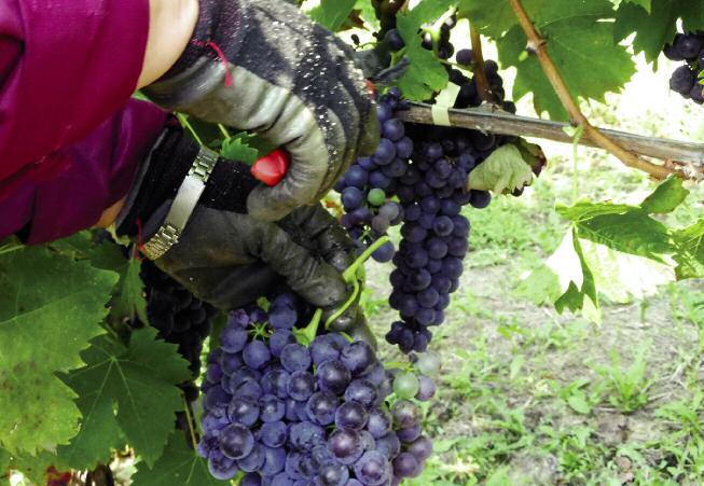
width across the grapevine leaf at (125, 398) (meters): 0.10
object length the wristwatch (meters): 0.08
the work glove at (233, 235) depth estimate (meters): 0.76
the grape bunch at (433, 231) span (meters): 0.17
